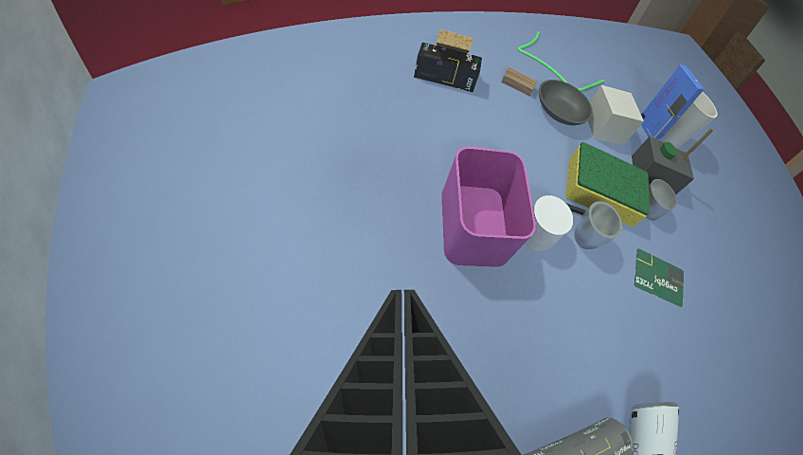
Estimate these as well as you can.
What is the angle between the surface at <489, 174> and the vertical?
approximately 0 degrees
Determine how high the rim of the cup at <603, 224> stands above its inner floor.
approximately 39 millimeters
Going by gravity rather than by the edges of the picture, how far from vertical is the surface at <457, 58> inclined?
approximately 90 degrees
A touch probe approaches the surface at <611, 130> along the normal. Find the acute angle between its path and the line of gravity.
approximately 90 degrees
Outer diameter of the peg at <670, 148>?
approximately 24 millimeters
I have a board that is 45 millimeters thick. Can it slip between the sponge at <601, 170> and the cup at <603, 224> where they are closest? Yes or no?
no
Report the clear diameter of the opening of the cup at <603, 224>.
approximately 39 millimeters
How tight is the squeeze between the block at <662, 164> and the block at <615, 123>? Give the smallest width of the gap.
approximately 21 millimeters
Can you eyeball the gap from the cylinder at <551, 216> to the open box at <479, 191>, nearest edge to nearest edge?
approximately 15 millimeters
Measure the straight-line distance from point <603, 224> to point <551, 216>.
approximately 86 millimeters
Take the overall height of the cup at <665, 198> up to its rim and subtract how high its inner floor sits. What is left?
approximately 31 millimeters
